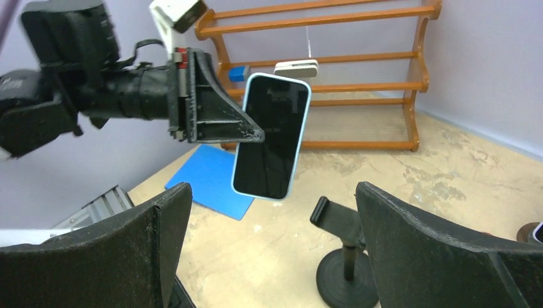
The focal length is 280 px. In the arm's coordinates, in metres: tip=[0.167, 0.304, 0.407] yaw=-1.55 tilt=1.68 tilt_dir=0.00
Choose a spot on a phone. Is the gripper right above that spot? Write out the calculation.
Phone: at (278, 94)
Going straight down, the gripper lands: below the picture
Offset right in the picture ≈ -0.006 m
Offset up in the picture ≈ 0.186 m
Picture right, in the arm's axes = (cos(yaw), sin(yaw)) = (cos(-1.55), sin(-1.55)) = (0.021, -1.000)
Picture up, in the arm's axes = (-sin(yaw), cos(yaw)) = (1.000, 0.021)
Move = offset right × picture right + offset up × picture up = -0.006 × (0.021, -1.000) + 0.186 × (1.000, 0.021) = (0.186, 0.010) m
Target = tip + move = (0.167, 0.304) + (0.186, 0.010) = (0.353, 0.314) m
Length of the move = √(0.186² + 0.010²) = 0.186 m
Lined up (within 0.02 m)? 0.186 ≥ 0.02, so no
